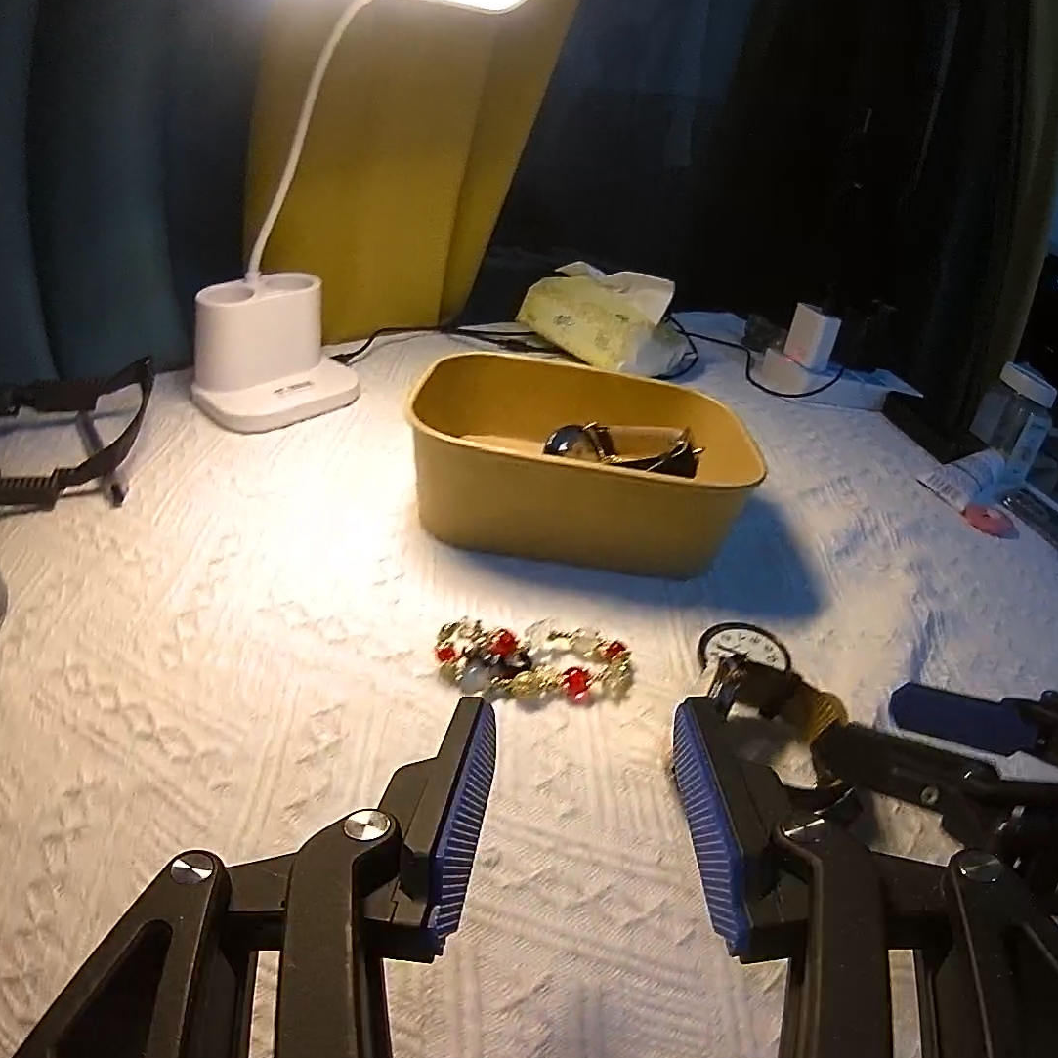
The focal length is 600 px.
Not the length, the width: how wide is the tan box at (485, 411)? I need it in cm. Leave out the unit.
14.1
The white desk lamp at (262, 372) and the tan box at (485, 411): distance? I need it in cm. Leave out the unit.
15.4
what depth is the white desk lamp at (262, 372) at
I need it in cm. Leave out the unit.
33.4
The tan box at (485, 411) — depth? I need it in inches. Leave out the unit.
13.1
